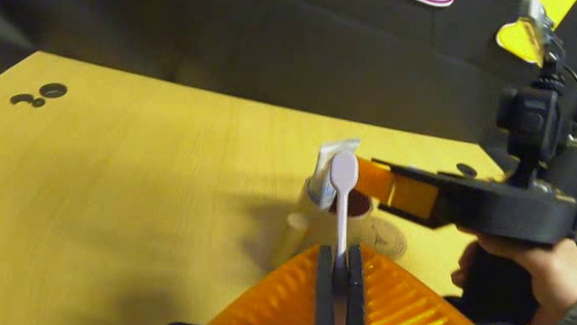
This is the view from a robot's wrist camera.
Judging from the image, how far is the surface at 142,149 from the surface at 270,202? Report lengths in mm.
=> 196 millimetres
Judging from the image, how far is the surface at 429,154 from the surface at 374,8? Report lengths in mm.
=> 355 millimetres
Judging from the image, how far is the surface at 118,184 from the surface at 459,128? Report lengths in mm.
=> 699 millimetres
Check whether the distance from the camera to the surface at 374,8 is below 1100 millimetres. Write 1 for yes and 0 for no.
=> 1
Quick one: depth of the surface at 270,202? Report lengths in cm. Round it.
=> 43 centimetres
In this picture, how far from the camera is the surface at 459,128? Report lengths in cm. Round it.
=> 70 centimetres
